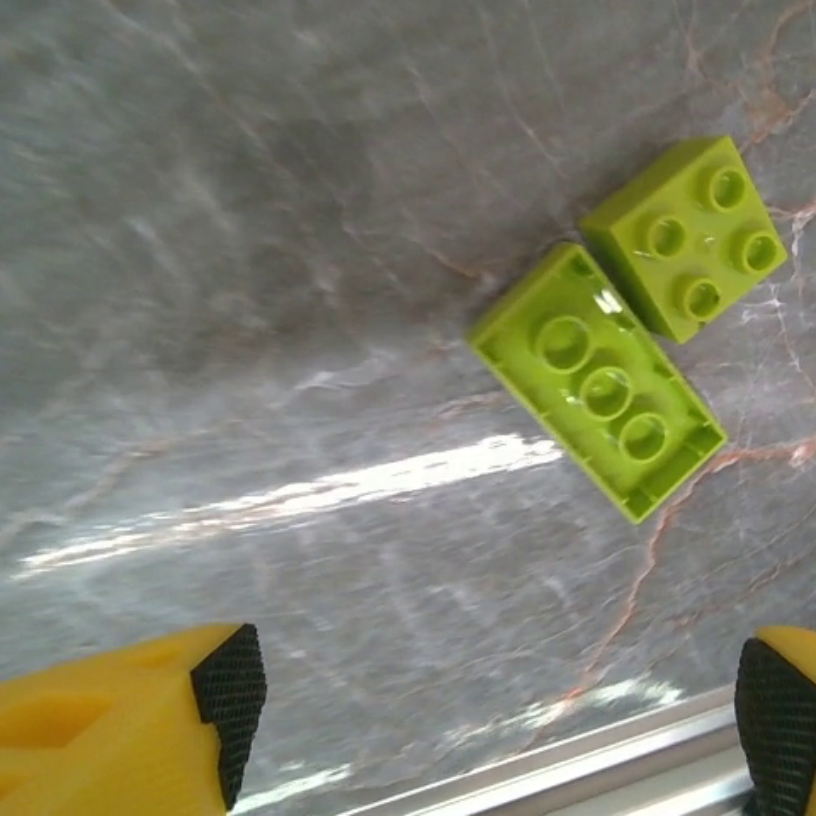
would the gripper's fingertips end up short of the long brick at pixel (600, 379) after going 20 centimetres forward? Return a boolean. False
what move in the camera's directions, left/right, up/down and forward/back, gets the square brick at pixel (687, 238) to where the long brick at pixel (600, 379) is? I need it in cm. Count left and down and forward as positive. (1.5, 2.8, 2.0)
